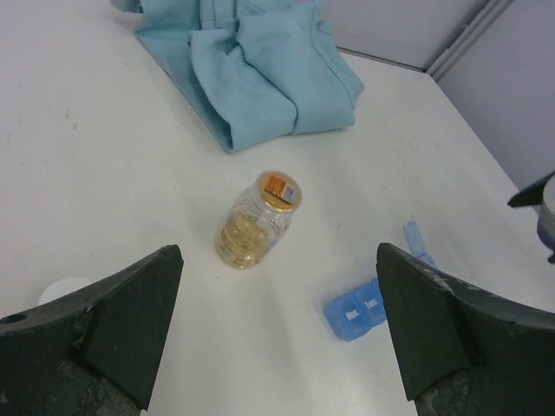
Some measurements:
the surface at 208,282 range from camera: 295 millimeters
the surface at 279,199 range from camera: 256 millimeters
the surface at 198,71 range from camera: 381 millimeters
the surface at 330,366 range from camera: 299 millimeters
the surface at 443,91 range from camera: 869 millimeters
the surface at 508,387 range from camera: 65 millimeters
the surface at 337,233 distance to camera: 395 millimeters
